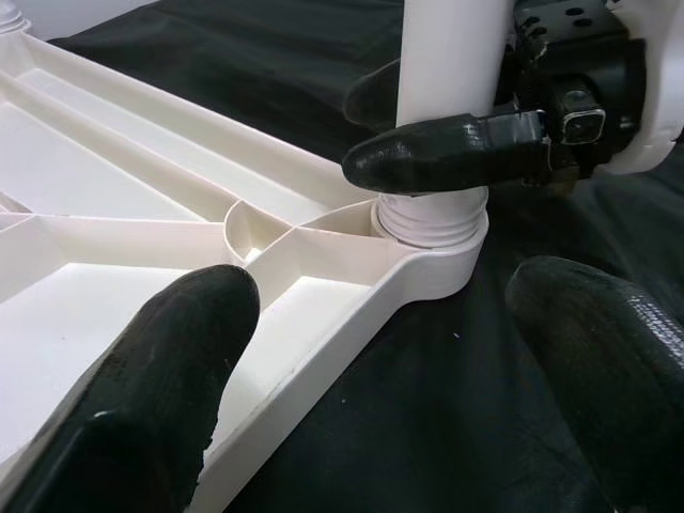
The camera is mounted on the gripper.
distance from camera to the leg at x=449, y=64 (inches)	5.7
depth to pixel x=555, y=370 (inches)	3.2
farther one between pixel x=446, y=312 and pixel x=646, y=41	pixel x=446, y=312
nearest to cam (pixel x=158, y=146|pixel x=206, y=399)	pixel x=206, y=399
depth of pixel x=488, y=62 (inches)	5.8
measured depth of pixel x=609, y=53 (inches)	5.6
